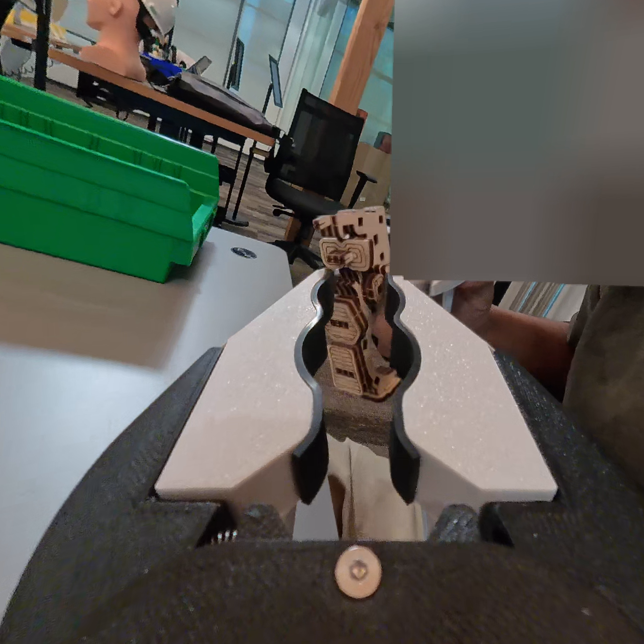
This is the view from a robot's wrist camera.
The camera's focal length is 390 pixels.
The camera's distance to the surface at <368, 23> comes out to 230.0 centimeters.
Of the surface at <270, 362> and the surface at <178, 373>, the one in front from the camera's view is the surface at <270, 362>.
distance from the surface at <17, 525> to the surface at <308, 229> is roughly 236.9 centimeters
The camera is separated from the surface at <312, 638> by 4.6 centimeters.
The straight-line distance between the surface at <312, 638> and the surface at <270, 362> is 5.4 centimeters.
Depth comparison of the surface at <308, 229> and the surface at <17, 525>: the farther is the surface at <308, 229>.
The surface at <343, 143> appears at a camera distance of 244.9 centimeters.
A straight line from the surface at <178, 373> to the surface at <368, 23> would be 278.9 centimeters long.
